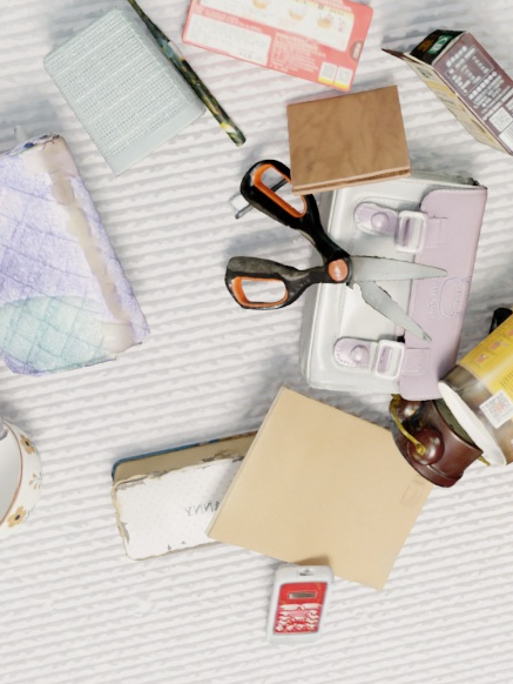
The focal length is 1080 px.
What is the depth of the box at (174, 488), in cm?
100.8
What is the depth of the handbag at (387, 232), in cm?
96.1
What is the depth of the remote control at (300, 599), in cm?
103.1
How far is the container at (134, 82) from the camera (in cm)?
89.6
